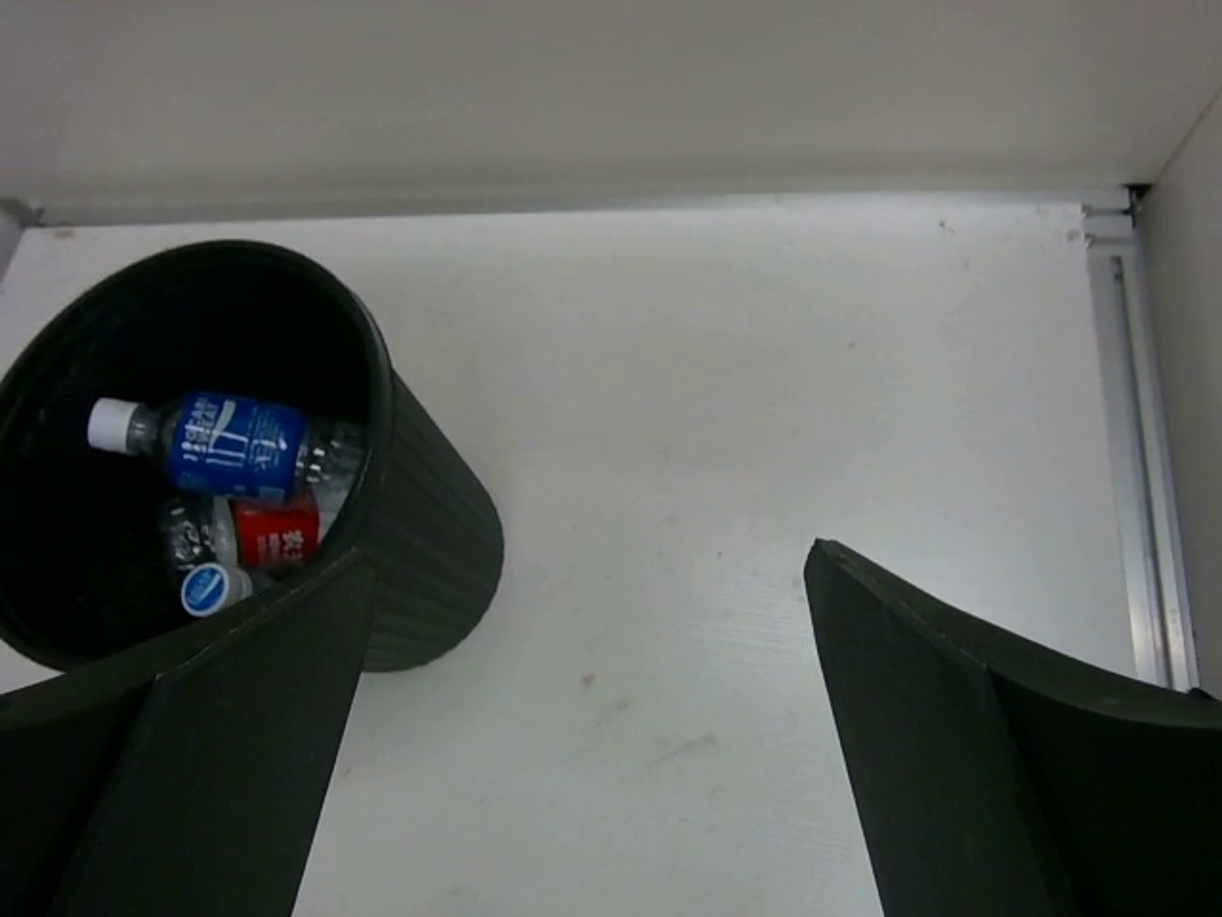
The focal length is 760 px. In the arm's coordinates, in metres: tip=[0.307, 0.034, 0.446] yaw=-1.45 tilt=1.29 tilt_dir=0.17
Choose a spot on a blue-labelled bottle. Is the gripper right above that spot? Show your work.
Blue-labelled bottle: at (239, 447)
Where the gripper would land: (715, 725)
Offset right in the image ≈ -0.256 m
Offset up in the image ≈ 0.145 m
Image right, in the arm's axes = (cos(yaw), sin(yaw)) = (cos(-1.45), sin(-1.45)) = (0.121, -0.993)
Image up, in the arm's axes = (-sin(yaw), cos(yaw)) = (0.993, 0.121)
Move = offset right × image right + offset up × image up = -0.256 × (0.121, -0.993) + 0.145 × (0.993, 0.121) = (0.113, 0.272) m
Target = tip + move = (0.307, 0.034) + (0.113, 0.272) = (0.420, 0.306) m
Length of the move = √(0.113² + 0.272²) = 0.295 m
Lined up (within 0.02 m)? 0.295 ≥ 0.02, so no
